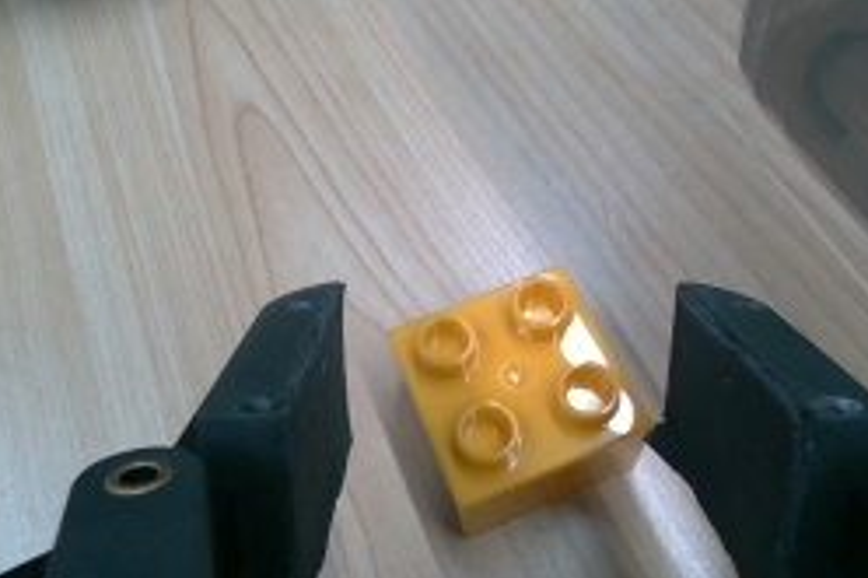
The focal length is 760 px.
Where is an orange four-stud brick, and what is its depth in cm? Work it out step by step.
Location: (519, 394)
Edges: (485, 291), (565, 497)
Span in pixels = √((565 - 485)² + (497 - 291)²) = 221 px
Real span ≈ 3.5 cm
Distance = focal length · real span / span in pixels = 760 · 3.5 / 221 = 12.0 cm
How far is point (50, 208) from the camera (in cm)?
16.7
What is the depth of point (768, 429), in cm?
7.4
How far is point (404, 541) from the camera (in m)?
0.125
